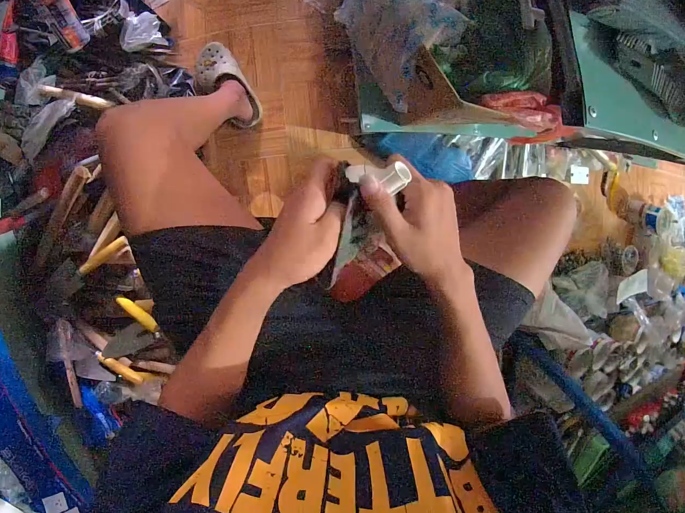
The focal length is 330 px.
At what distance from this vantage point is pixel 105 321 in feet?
2.184

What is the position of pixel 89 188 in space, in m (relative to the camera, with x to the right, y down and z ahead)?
(-0.573, -0.171, 0.593)

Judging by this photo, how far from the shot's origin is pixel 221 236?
37.5 centimetres

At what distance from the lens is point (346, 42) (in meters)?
0.785

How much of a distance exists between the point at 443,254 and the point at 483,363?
150 millimetres

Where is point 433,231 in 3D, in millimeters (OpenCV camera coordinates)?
(81, -23, 289)

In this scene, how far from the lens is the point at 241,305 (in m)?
0.287

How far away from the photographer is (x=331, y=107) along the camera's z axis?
2.744 feet

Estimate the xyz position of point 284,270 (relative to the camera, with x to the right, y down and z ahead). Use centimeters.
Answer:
(-4.9, 1.2, 28.3)

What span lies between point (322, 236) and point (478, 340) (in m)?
0.207

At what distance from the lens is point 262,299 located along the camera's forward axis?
297mm

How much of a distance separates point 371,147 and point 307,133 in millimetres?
178

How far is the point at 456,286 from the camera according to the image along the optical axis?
313mm

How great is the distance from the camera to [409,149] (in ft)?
2.699

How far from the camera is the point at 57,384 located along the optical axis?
0.560 meters
